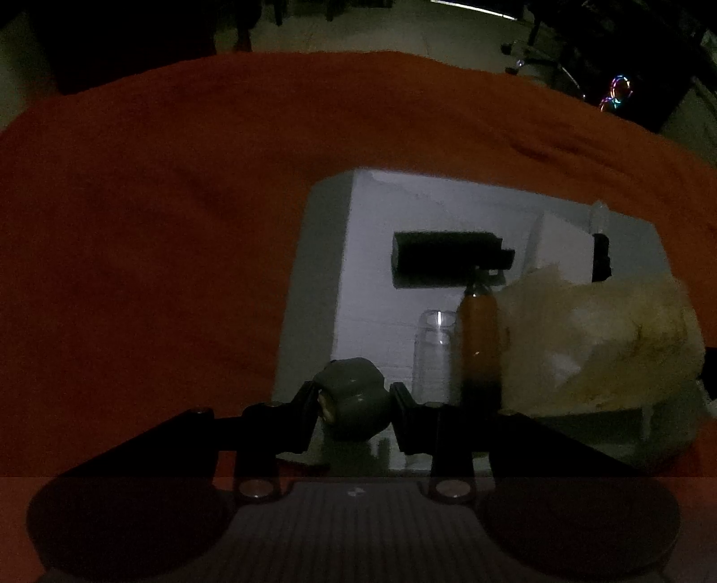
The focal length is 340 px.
Q1. For this image, determine the depth of the spot at pixel (469, 385). (Unit: millimetres) Roughly is fine. Leave out the unit.
A1. 186

Q2. For this image, determine the depth of the spot at pixel (457, 54). (Unit: millimetres) Roughly is fine. Leave out the unit.
A2. 1184

Q3. For this image, determine the depth of the spot at pixel (249, 58). (Unit: millimetres) Roughly is fine. Leave out the unit.
A3. 379

